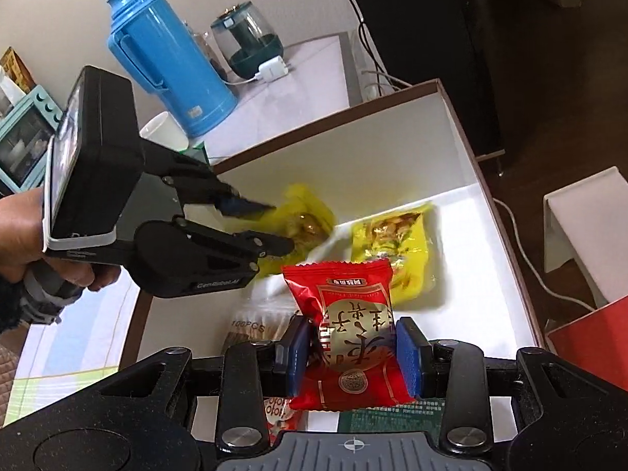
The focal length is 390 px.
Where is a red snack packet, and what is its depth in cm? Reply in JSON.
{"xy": [355, 371], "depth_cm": 13.4}
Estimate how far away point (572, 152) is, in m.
1.263
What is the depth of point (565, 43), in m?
1.711
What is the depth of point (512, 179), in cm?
131.0
